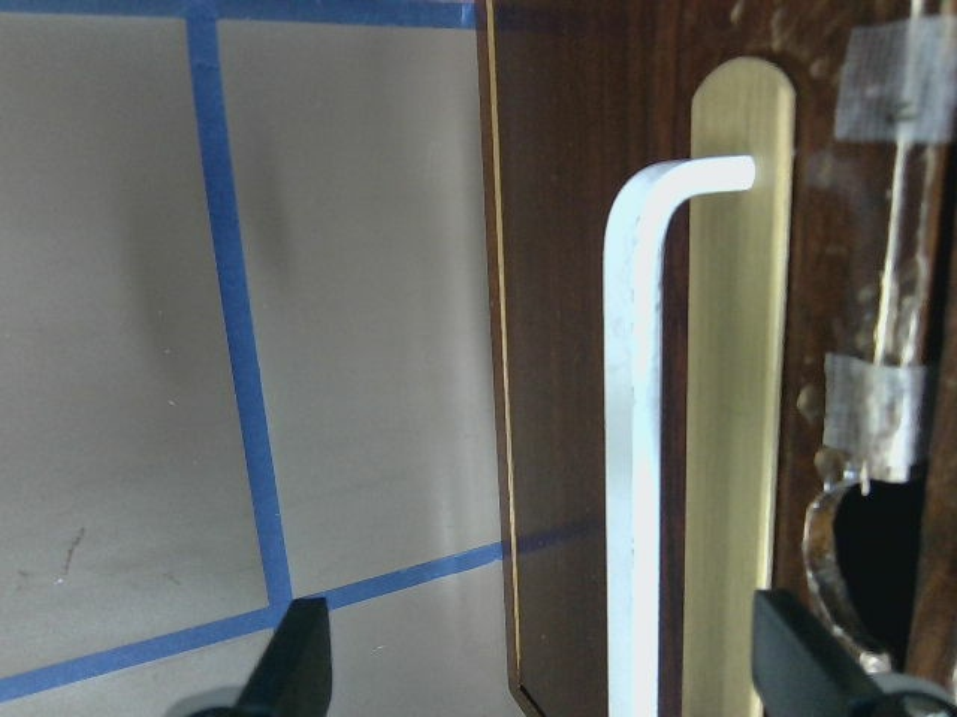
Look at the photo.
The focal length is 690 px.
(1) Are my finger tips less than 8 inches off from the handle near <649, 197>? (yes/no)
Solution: Yes.
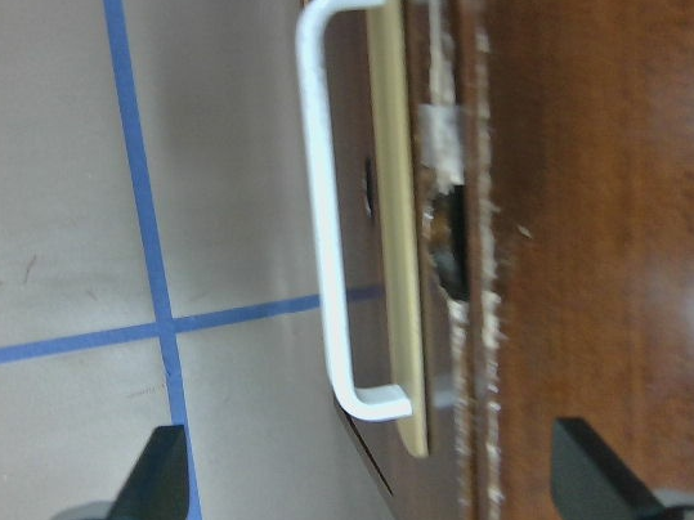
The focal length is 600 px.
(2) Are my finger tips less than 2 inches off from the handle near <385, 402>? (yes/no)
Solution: No.
